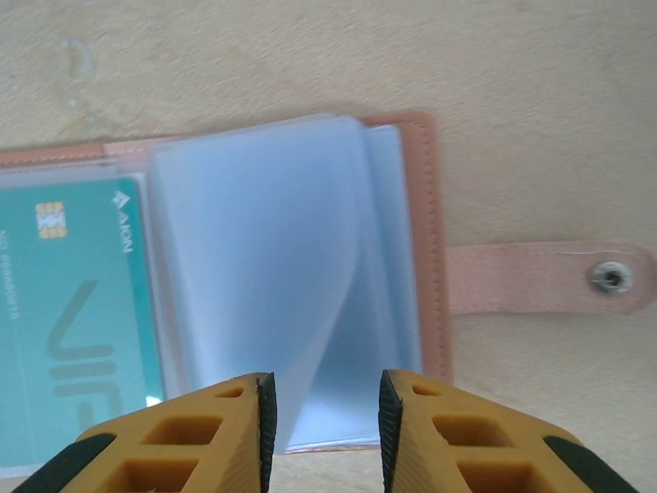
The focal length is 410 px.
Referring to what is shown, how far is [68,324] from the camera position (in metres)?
0.124

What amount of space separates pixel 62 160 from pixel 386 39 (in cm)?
10.7

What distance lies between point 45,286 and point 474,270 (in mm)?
133

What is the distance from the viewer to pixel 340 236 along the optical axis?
118 mm

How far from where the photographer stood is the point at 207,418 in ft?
0.234

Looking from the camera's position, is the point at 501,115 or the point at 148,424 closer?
the point at 148,424

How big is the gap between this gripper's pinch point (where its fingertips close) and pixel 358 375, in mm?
30

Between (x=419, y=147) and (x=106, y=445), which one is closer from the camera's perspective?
(x=106, y=445)

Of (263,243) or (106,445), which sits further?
(263,243)

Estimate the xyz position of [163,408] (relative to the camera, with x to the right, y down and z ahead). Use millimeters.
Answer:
(-29, 30, 73)

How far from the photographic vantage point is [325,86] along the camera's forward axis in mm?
125

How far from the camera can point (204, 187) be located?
0.389ft

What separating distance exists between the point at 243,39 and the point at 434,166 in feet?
0.234

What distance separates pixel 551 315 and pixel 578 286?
1.2cm

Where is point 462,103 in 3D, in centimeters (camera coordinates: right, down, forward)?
(4.2, -4.3, 12.4)

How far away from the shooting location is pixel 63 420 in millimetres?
126

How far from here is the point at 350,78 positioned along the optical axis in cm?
12.5

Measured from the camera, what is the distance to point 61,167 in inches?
4.83

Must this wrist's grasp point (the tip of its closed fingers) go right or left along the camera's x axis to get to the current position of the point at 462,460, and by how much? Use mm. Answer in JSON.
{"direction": "right", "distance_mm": 19}

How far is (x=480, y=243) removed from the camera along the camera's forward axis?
127mm

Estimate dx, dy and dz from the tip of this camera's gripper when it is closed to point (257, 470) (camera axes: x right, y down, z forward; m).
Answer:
(-0.014, 0.010, -0.016)

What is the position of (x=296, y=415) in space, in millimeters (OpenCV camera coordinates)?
(-9, 53, 124)

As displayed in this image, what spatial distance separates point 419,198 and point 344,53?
50 millimetres

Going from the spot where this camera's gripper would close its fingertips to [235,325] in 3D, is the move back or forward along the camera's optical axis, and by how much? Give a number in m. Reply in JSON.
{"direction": "forward", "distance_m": 0.027}

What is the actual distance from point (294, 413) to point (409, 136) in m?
0.092
